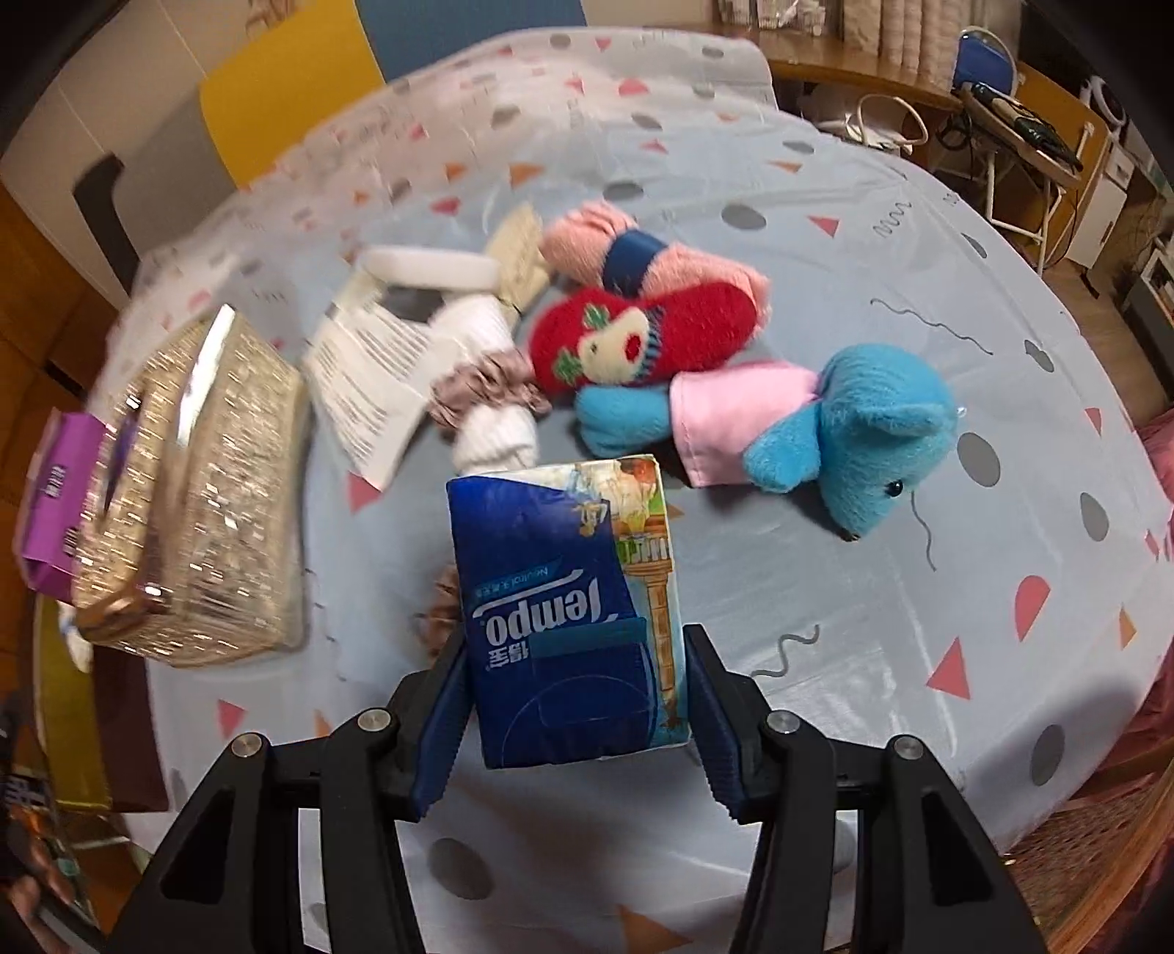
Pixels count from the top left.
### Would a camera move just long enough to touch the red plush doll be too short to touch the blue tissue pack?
no

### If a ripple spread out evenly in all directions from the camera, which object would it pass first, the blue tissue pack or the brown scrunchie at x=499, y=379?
the blue tissue pack

